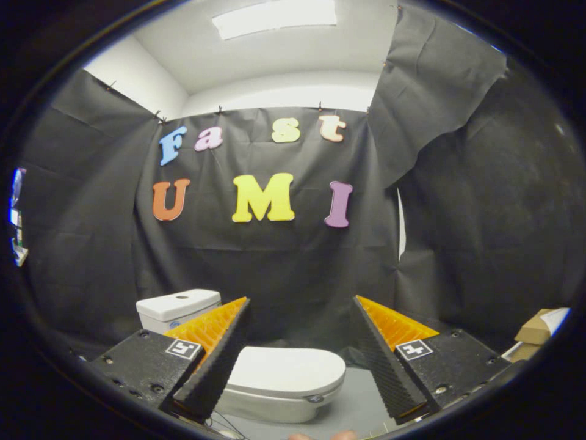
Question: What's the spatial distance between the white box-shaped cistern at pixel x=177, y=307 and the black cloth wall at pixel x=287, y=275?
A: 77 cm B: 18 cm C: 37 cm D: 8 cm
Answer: A

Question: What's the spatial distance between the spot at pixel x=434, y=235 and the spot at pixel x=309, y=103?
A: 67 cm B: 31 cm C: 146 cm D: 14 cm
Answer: C

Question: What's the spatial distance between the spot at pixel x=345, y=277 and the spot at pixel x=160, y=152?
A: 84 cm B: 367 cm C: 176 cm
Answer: C

